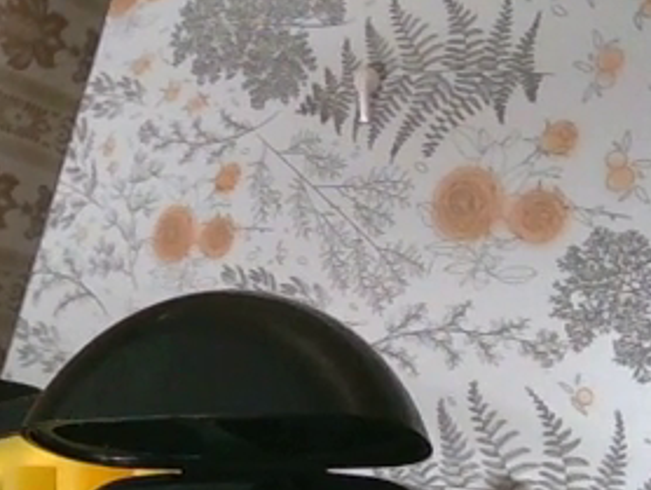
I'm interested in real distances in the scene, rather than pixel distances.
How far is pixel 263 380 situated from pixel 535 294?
37.0cm

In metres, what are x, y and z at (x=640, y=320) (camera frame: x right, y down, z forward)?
(0.140, 0.033, 0.415)

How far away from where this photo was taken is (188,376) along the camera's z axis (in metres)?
0.096

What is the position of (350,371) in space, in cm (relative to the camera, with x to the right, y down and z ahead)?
(0.2, 1.3, 9.5)

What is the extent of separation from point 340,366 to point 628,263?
1.166 feet

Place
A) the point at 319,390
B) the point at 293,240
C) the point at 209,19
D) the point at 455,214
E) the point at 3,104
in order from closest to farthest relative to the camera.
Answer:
1. the point at 319,390
2. the point at 455,214
3. the point at 293,240
4. the point at 209,19
5. the point at 3,104

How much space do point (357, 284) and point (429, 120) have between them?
0.324ft

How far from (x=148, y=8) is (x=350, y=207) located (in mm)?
266

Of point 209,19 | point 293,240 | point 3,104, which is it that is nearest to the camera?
point 293,240

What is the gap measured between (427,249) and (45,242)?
0.340m

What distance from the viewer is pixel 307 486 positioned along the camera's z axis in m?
0.104

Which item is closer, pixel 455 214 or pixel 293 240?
pixel 455 214

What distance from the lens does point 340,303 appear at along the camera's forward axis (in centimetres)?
51.4

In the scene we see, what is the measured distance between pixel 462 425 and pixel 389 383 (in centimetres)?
37.0

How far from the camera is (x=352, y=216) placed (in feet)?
1.719

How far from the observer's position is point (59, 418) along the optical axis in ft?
0.327

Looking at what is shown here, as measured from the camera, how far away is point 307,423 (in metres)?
0.094

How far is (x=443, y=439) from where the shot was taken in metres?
0.458

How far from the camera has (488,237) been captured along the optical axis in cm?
47.0

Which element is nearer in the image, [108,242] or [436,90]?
[436,90]

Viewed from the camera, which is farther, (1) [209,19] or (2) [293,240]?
(1) [209,19]

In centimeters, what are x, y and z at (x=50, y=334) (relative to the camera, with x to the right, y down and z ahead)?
(-20.3, 6.6, 66.6)

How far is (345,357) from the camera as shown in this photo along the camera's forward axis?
0.317ft
